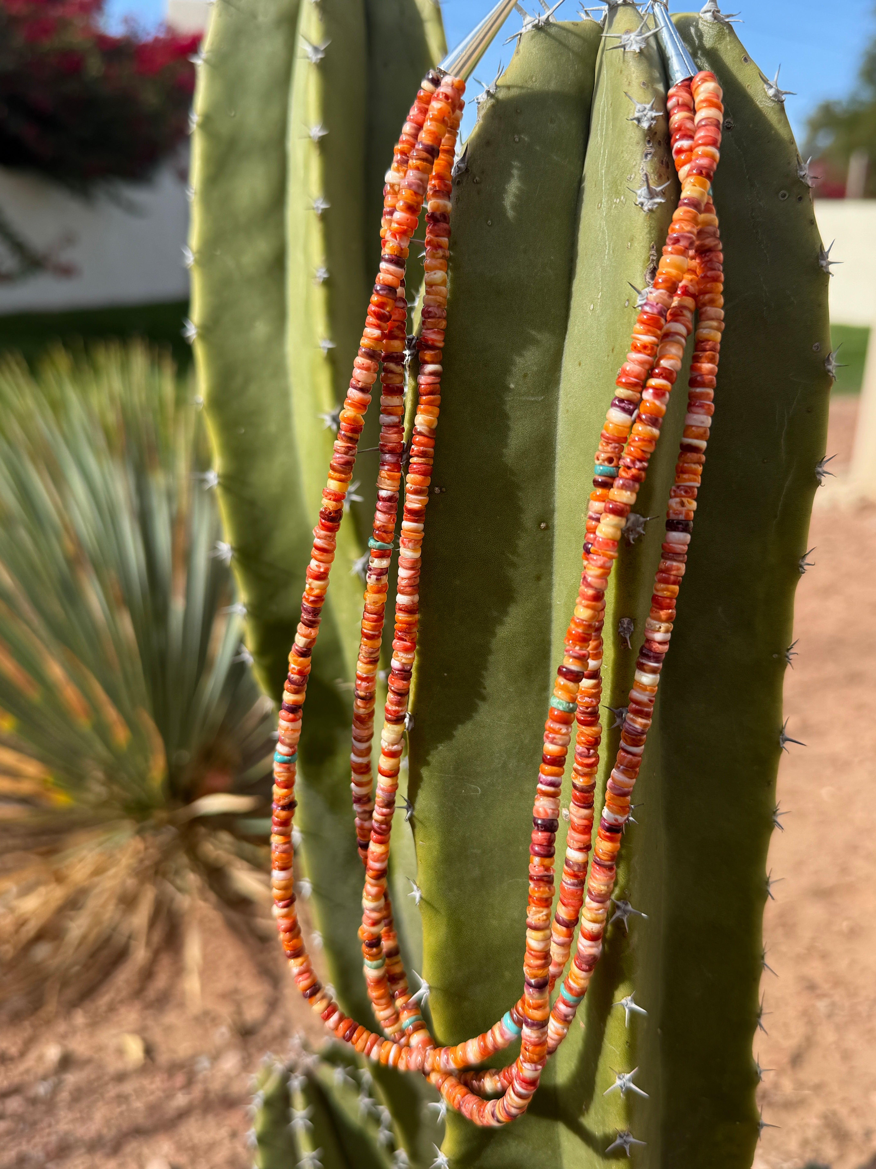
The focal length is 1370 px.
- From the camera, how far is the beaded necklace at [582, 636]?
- 0.271 meters.
